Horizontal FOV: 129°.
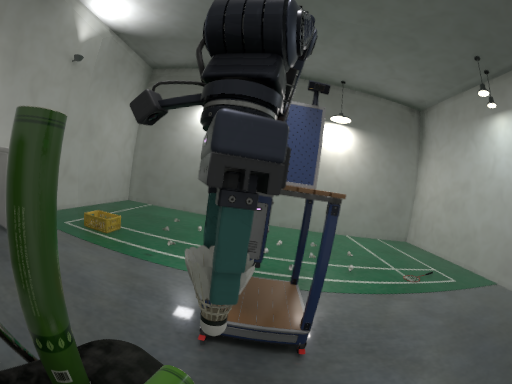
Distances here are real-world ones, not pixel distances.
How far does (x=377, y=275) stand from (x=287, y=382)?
6.221 ft

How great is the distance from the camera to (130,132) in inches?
165.94

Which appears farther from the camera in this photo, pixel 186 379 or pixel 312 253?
pixel 312 253

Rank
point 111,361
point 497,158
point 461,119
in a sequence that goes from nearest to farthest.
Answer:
point 111,361, point 497,158, point 461,119

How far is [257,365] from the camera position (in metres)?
0.842

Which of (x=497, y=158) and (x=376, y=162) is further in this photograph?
(x=376, y=162)

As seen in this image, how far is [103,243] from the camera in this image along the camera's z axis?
1886 mm

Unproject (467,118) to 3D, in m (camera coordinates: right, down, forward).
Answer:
(3.749, -1.303, 2.622)

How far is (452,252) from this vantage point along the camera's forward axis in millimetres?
2785

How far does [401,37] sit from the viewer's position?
6.981 ft

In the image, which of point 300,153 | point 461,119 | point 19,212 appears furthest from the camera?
point 461,119

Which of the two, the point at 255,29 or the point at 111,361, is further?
the point at 111,361

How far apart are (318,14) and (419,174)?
394.8cm

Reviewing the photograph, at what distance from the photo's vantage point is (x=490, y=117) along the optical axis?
2057 mm

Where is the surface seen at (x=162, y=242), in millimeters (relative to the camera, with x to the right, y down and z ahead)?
(-1049, 567, 2357)

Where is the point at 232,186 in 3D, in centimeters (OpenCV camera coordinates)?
(-1.5, -0.3, 14.0)

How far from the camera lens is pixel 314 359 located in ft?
2.968

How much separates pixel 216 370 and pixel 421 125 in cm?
573.3

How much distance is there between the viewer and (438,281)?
76.86 inches

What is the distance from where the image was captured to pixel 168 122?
4.442 metres

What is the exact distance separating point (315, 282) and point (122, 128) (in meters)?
4.508

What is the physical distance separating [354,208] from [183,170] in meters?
3.593

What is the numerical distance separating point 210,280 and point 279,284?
1.434m
